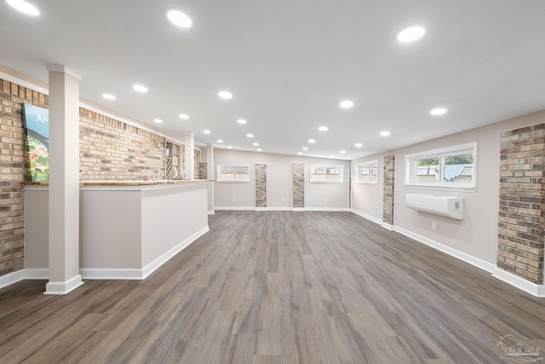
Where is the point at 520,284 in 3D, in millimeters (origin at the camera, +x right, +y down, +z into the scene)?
(3023, 1245, 2602)

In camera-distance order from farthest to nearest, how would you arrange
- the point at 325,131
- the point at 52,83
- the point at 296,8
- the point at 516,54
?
the point at 325,131
the point at 52,83
the point at 516,54
the point at 296,8

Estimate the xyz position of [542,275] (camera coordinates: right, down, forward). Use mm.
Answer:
(3112, 1078, 2459)

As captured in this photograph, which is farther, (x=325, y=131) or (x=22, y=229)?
(x=325, y=131)

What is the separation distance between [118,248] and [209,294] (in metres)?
1.35

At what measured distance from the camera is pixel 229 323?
188 cm

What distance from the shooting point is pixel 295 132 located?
178 inches

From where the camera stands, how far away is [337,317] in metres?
1.98

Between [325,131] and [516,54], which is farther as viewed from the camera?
[325,131]

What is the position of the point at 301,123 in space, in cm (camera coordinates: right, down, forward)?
(50, -102, 372)

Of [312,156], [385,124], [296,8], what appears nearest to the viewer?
[296,8]

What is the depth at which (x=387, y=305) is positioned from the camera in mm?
2182

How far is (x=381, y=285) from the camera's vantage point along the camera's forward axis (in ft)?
8.57

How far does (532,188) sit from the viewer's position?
2549mm

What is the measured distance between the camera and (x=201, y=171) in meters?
8.66

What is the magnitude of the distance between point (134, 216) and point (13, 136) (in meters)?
1.59

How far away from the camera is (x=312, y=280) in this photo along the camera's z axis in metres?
2.73

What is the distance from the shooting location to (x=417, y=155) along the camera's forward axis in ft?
15.5

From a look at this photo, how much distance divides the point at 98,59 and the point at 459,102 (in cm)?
369

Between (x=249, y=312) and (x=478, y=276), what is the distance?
3133mm

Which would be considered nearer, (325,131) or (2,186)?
(2,186)

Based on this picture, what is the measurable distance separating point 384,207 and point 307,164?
11.9 feet

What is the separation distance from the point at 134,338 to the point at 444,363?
7.56ft
